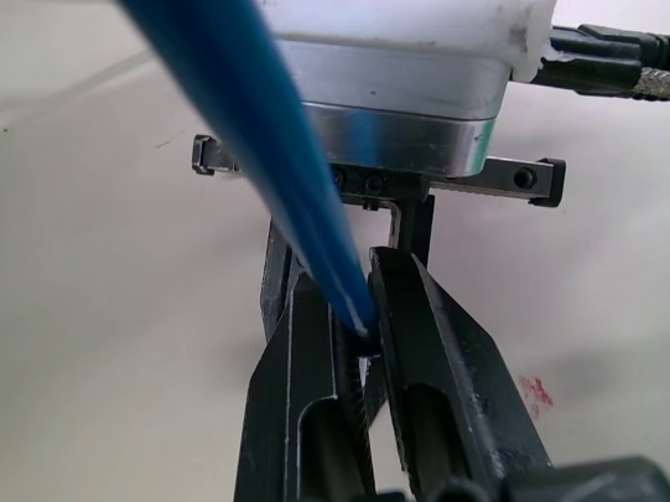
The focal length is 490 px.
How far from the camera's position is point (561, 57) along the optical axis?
0.105 meters

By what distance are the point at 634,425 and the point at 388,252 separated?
0.122 m

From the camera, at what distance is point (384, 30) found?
76 millimetres

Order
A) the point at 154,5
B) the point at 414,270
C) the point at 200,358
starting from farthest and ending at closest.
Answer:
the point at 200,358, the point at 414,270, the point at 154,5

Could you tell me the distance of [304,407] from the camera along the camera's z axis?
2.49 inches

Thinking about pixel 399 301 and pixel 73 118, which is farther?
pixel 73 118

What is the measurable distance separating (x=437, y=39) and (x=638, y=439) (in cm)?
15.1

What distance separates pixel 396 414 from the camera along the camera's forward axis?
65 millimetres

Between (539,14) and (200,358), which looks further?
(200,358)

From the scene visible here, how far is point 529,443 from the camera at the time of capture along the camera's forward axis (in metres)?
0.060

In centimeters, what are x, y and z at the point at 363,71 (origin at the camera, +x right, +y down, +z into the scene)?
(0.5, -2.9, 8.0)

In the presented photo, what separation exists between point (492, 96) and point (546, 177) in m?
0.061

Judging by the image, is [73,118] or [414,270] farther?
[73,118]

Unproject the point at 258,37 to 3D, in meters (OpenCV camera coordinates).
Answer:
(-0.007, -0.020, 0.045)

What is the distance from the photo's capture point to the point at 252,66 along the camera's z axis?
0.045 metres

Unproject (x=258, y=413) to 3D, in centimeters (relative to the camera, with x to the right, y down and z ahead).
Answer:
(-1.0, 2.2, 6.5)

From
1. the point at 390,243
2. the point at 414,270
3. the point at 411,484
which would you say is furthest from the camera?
the point at 390,243

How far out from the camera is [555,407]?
0.159 m

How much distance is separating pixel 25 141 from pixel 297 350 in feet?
0.644

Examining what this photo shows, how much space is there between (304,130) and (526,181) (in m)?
0.096

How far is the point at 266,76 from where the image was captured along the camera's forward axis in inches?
1.85

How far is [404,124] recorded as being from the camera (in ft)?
0.280

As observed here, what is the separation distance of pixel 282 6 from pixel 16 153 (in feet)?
0.595
